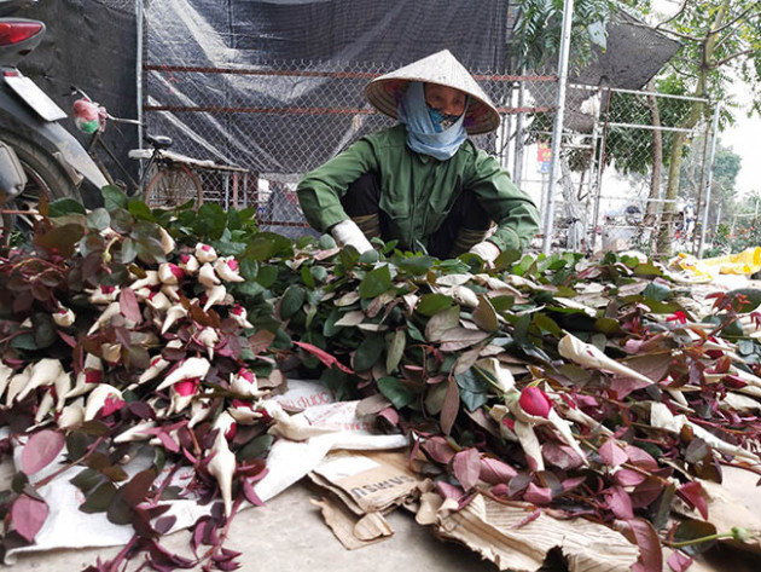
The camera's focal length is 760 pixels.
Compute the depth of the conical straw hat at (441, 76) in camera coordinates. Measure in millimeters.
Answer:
2180 mm
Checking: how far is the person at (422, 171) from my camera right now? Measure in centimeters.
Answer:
236.5 cm
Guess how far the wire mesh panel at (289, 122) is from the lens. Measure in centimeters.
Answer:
444.9 cm
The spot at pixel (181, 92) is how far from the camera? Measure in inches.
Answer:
169.9 in
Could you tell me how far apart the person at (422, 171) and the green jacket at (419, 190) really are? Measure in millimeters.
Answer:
62 mm
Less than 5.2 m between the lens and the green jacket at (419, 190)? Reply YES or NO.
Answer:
YES
